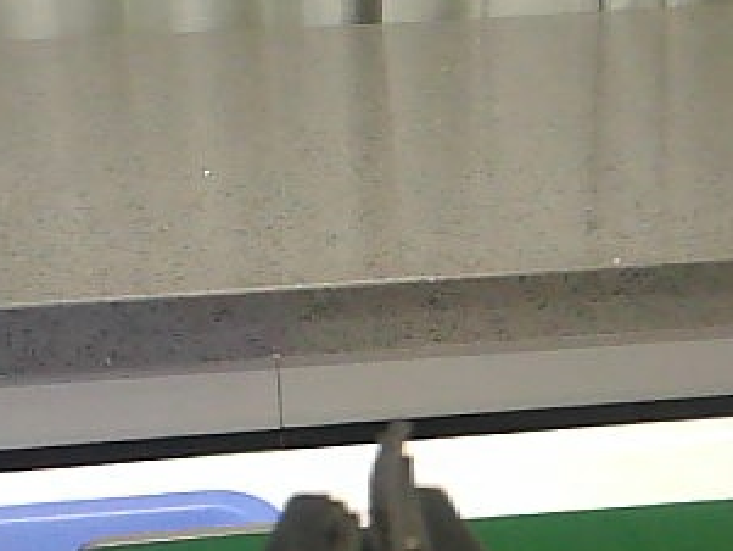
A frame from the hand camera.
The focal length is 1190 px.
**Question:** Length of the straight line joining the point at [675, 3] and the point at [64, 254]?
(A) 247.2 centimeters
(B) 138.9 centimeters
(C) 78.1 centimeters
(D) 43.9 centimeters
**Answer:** (C) 78.1 centimeters

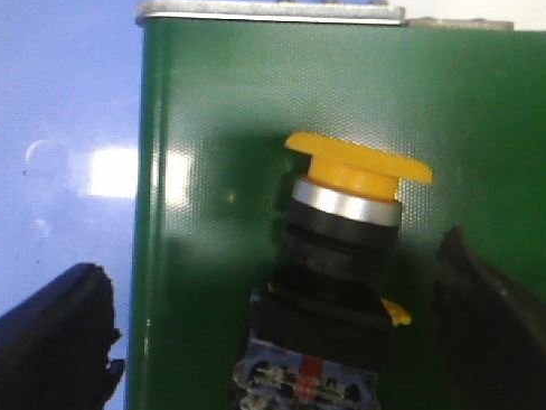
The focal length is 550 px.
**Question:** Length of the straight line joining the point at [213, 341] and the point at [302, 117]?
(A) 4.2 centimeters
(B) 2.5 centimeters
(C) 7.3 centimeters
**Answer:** (C) 7.3 centimeters

